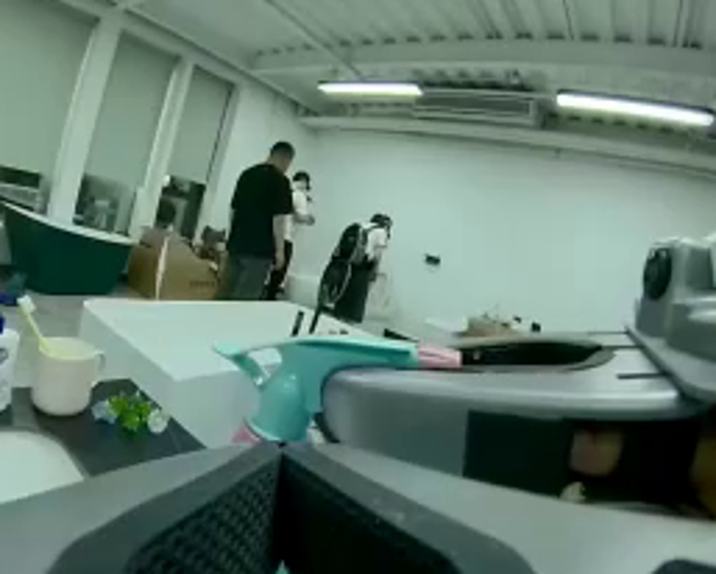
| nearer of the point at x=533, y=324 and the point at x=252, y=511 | the point at x=252, y=511 |
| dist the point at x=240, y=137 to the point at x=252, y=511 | 16 feet |
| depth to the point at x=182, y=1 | 10 feet |
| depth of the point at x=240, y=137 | 14 feet |
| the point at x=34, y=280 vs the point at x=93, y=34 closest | the point at x=34, y=280 |
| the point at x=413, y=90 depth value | 12 feet |
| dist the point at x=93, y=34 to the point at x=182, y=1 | 3 feet |
